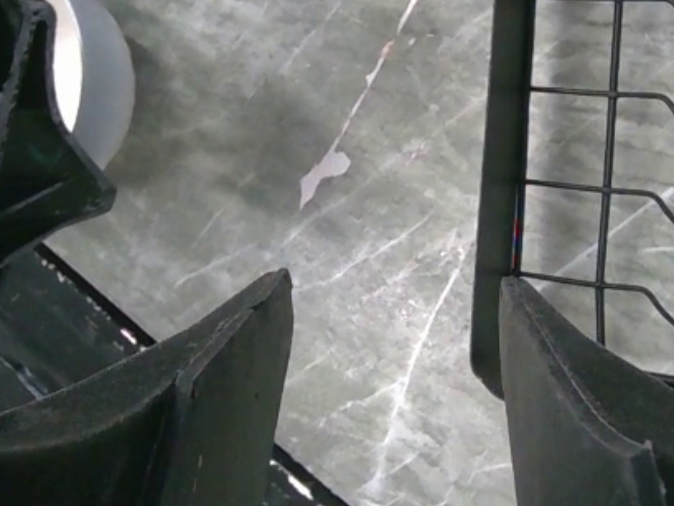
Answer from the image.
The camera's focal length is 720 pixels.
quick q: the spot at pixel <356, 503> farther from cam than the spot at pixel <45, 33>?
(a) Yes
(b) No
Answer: a
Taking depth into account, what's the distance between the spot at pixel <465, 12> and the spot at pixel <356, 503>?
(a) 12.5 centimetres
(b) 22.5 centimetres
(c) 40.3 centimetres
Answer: b
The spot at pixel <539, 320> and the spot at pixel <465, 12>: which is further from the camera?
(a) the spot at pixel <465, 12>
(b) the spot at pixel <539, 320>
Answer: a
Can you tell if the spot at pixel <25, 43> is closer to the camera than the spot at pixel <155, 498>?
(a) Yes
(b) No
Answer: b
